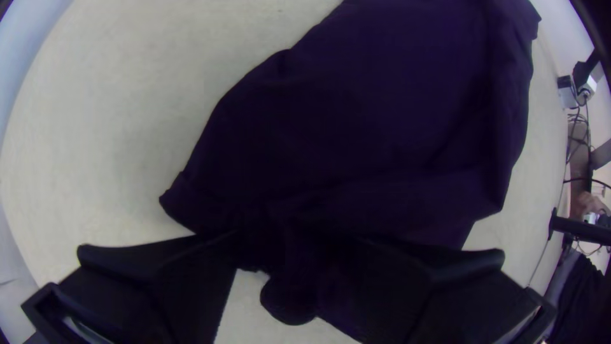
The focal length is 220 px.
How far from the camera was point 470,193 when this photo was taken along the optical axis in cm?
11.0

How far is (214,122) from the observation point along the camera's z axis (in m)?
0.102

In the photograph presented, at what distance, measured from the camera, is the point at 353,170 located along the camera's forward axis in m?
0.109

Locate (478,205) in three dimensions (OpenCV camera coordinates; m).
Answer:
(0.131, 0.020, 0.110)

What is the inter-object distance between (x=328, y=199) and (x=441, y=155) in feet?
0.259

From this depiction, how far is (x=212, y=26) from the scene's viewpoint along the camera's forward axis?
3.97 inches

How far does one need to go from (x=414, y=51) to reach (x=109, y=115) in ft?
0.639

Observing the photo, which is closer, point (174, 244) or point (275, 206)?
point (174, 244)

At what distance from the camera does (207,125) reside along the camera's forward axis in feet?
0.338

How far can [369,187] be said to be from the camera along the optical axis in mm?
110

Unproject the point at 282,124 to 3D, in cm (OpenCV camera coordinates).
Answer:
(-0.3, -2.5, 10.3)

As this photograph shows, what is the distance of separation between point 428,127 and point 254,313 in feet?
0.503

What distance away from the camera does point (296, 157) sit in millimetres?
105

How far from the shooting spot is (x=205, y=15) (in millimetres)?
100

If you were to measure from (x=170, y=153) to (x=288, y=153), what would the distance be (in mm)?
63

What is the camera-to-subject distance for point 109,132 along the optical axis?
100 mm

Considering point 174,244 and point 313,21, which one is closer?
point 174,244

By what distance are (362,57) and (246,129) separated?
2.91 inches

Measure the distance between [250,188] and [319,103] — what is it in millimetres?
53

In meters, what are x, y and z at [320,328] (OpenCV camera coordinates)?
(0.020, 0.102, 0.121)
